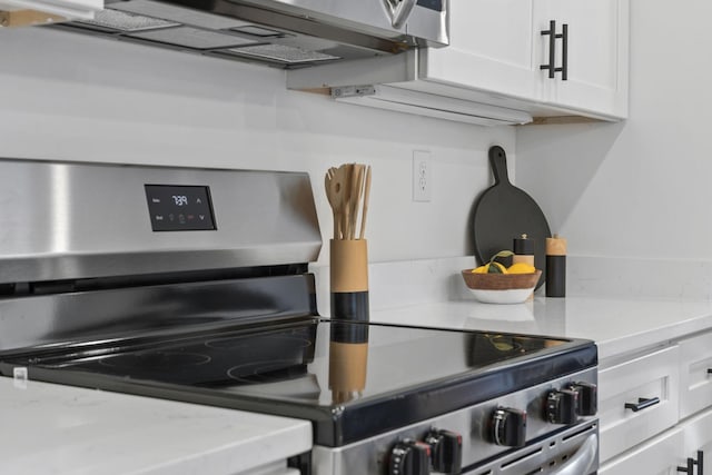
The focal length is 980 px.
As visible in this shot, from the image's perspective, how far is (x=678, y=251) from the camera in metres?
2.61

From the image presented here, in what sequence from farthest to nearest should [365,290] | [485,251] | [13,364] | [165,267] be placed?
[485,251]
[365,290]
[165,267]
[13,364]

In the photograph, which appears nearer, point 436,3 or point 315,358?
point 315,358

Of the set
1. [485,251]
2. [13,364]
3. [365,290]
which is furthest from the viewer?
[485,251]

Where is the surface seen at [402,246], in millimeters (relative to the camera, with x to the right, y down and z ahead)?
(111, 21, 2377)

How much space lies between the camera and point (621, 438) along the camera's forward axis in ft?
6.00

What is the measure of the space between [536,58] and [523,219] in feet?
1.97

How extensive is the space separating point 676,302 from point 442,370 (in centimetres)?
142

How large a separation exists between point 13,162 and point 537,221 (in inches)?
67.0

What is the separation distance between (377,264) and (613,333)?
585 millimetres

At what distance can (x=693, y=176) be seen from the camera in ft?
8.46

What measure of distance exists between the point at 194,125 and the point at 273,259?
286 mm

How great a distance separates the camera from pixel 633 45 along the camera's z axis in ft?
8.79

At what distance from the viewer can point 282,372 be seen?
1.27 metres

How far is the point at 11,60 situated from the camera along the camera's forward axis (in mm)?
1483

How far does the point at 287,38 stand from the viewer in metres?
1.69

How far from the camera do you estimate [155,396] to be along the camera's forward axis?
44.6 inches

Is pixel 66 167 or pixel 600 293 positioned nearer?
pixel 66 167

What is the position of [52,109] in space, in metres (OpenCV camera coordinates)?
(-0.48, -0.20, 1.55)

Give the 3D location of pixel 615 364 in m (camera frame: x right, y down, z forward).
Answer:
(0.48, 0.23, 1.82)

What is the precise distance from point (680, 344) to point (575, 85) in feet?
2.30

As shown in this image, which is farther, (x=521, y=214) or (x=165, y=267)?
(x=521, y=214)

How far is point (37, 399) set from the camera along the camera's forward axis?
111 cm
